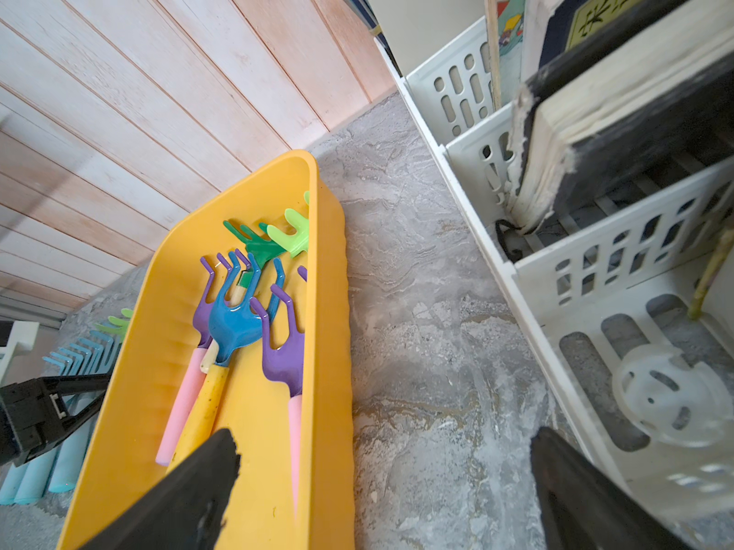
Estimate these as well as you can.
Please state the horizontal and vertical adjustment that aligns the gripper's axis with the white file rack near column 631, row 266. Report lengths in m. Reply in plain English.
In gripper coordinates, pointing the fingers straight at the white file rack near column 631, row 266 calls for a shift of 0.122 m to the right and 0.020 m up.

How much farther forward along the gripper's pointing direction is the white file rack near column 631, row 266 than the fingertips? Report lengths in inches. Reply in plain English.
Measured along the approach axis, the fingertips are short of the white file rack near column 631, row 266 by 3.1 in.

